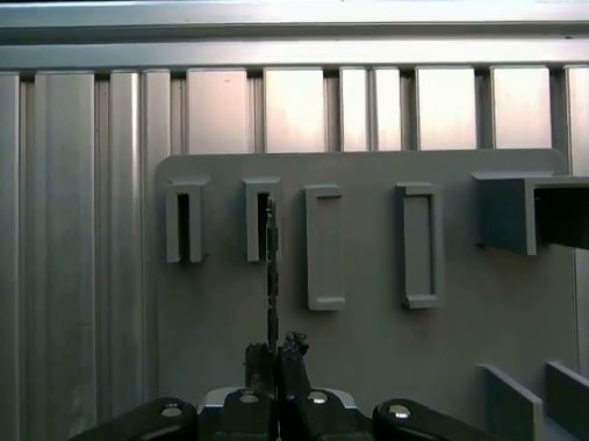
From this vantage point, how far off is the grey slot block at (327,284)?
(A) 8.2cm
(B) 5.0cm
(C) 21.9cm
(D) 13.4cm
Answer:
C
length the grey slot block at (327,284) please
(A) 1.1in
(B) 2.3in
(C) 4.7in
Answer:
B
